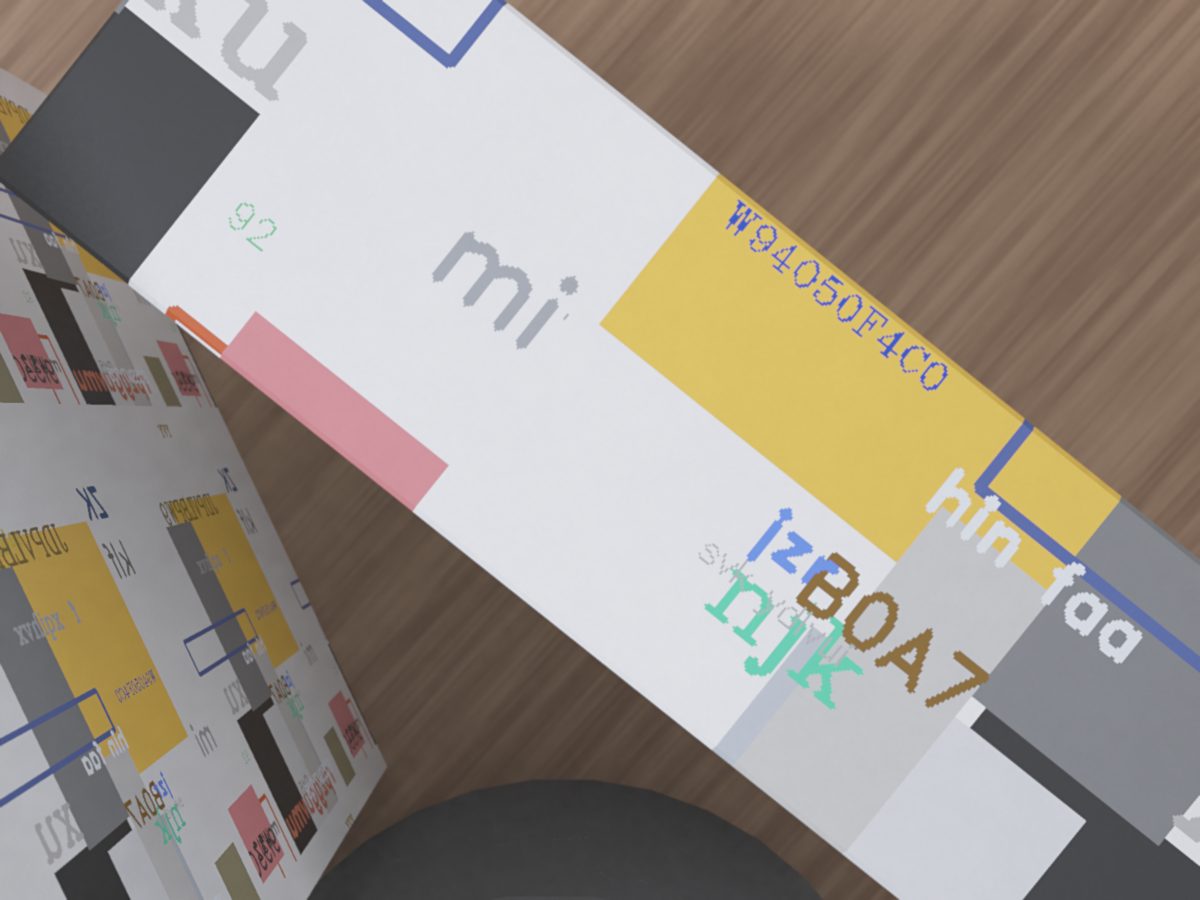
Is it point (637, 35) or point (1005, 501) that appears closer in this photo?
point (1005, 501)

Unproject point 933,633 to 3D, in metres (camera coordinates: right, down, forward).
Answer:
(0.044, 0.024, 0.195)

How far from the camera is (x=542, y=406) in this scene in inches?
7.65

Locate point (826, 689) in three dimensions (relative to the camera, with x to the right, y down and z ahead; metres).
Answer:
(0.030, 0.031, 0.195)

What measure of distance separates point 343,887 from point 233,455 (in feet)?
0.336

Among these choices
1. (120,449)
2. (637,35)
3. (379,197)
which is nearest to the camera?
(379,197)

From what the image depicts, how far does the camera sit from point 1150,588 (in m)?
0.195

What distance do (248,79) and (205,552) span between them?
0.411ft

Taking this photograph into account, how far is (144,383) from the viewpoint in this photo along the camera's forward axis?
30.5cm

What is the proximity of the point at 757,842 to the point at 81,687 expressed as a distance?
192 mm

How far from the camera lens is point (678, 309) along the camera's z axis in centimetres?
19.4

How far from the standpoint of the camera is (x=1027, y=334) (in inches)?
13.99

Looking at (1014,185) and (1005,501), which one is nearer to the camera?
(1005,501)

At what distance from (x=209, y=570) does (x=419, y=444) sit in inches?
4.42

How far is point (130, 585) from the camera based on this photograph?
24.5 centimetres

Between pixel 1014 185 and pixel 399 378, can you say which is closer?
pixel 399 378

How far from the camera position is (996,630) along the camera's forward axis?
0.195 metres

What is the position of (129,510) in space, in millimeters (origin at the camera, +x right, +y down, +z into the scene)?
(-82, 11, 261)

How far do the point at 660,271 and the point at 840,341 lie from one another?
0.99 inches

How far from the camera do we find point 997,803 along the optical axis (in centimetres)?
19.5

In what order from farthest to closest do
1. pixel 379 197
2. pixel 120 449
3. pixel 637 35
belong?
pixel 637 35 > pixel 120 449 > pixel 379 197

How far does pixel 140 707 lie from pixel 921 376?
0.412ft

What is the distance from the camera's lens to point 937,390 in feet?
0.637
